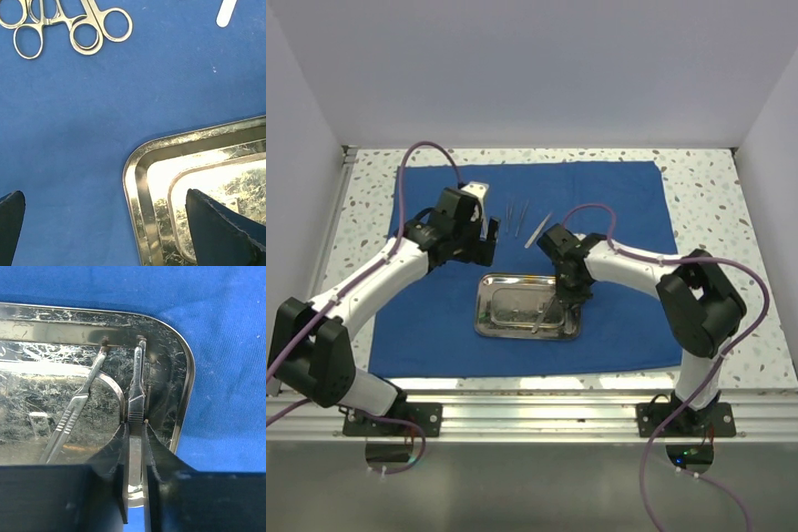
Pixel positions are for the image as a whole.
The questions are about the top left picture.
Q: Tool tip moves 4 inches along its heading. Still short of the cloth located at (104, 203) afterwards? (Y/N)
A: N
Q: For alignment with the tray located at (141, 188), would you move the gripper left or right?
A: right
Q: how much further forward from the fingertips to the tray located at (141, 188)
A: about 7 centimetres
